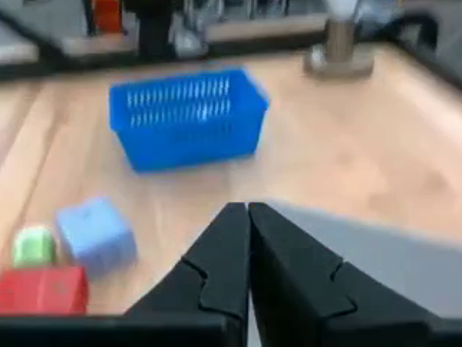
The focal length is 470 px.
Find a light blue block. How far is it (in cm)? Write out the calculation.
Position in the image: (98, 234)
Edges: (66, 248), (126, 224)
Apparent size = sqrt((126 - 66)**2 + (248 - 224)**2) = 65 px
Real size ~ 4.5 cm
Distance = focal length * real size / apparent size = 470 * 4.5 / 65 = 32.5 cm
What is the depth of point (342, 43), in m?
0.629
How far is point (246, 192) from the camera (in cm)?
41.9
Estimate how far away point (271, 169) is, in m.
0.448
